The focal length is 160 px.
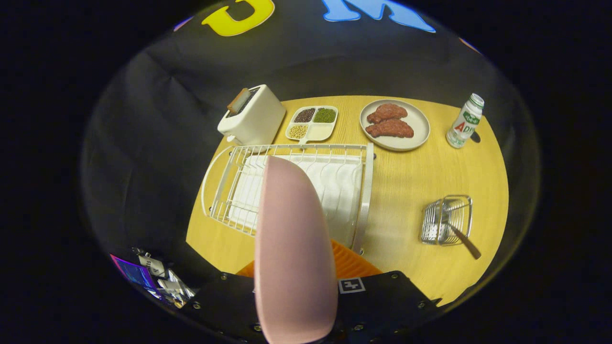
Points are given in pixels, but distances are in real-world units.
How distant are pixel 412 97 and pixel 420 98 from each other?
3.3 cm

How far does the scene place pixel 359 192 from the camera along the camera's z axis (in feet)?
1.145

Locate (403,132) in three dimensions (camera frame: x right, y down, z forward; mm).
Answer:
(245, -140, 350)

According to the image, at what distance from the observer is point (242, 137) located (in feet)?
1.369

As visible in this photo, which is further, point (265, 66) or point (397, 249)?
point (265, 66)

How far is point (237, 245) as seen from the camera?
393 millimetres

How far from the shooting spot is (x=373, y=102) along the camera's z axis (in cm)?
41.8

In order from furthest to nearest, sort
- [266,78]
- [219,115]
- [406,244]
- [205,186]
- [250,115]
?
[219,115] > [205,186] > [266,78] > [250,115] > [406,244]

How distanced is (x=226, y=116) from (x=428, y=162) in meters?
0.606

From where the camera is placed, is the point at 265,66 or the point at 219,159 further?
the point at 219,159

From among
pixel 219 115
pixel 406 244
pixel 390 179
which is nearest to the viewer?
pixel 406 244

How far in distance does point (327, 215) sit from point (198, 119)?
3.057 ft

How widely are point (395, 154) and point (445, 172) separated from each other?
0.153m

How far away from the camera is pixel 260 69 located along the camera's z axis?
1.426 feet

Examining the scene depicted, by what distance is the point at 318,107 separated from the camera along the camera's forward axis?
50.5 centimetres

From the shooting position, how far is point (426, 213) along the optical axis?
0.822ft

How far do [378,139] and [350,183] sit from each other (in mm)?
160

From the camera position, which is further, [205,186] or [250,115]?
[205,186]

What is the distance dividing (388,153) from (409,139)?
8.0 centimetres

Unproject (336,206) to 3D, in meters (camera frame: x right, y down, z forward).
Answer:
(0.059, 0.075, 0.353)

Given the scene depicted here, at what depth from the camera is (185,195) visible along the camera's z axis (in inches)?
30.07

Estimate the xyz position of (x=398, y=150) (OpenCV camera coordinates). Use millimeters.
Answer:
(220, -80, 346)

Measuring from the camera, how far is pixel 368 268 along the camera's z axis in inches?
3.24
